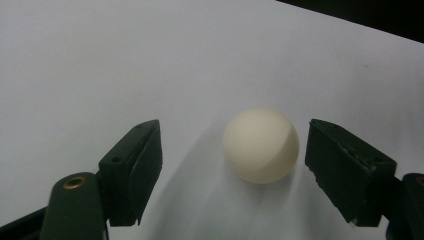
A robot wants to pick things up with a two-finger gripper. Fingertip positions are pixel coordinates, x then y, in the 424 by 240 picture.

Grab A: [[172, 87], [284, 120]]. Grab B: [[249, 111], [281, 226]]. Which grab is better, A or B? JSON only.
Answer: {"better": "B", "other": "misses"}

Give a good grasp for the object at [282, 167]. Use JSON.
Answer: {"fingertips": [[206, 136], [306, 185]]}

